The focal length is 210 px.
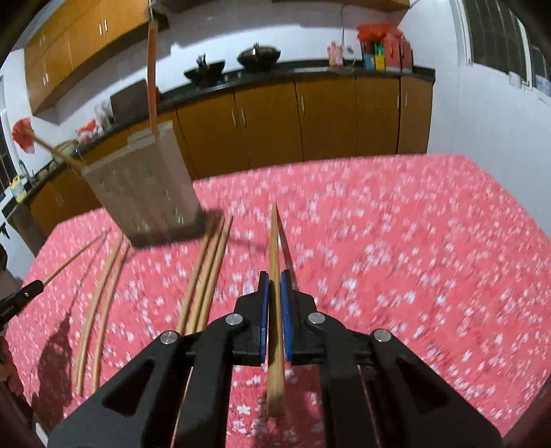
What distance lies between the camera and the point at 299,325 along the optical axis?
0.240 ft

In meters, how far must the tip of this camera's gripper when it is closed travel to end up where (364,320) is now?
0.093

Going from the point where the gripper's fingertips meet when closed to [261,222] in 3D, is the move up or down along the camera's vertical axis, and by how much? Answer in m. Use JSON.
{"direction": "up", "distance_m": 0.039}

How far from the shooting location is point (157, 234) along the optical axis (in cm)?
26.3

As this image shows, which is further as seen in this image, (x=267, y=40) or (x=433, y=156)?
(x=267, y=40)

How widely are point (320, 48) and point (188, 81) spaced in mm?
1160

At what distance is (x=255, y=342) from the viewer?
65 millimetres

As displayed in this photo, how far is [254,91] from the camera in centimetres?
109.4

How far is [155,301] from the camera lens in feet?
0.653

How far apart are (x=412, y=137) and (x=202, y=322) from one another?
6.100 feet

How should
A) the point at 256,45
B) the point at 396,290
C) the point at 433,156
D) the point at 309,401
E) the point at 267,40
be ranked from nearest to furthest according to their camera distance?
1. the point at 309,401
2. the point at 396,290
3. the point at 433,156
4. the point at 256,45
5. the point at 267,40

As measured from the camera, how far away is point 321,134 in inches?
52.20

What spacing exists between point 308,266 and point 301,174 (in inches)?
7.47

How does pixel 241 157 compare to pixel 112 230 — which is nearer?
pixel 112 230

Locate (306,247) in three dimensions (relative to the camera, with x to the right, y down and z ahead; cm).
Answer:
(3.5, 2.7, 23.2)

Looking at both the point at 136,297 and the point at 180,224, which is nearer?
the point at 136,297

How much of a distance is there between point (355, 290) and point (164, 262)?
226 millimetres

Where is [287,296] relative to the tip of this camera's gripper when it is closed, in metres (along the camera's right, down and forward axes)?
(0.004, -0.004, -0.040)

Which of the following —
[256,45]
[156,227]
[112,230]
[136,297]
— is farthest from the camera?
[256,45]

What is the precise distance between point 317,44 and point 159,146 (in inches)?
74.31

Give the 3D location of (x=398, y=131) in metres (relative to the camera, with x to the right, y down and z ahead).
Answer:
(0.955, -0.713, 1.329)

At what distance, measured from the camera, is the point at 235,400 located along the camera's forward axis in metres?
0.120

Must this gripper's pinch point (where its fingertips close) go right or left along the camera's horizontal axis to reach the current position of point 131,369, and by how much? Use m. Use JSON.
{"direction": "left", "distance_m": 0.047}

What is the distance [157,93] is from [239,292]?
189.8 cm

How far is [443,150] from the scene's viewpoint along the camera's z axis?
125.9 cm

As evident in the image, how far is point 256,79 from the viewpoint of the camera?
105.0 centimetres

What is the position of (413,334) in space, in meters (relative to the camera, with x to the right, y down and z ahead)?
(0.118, 0.094, 0.135)
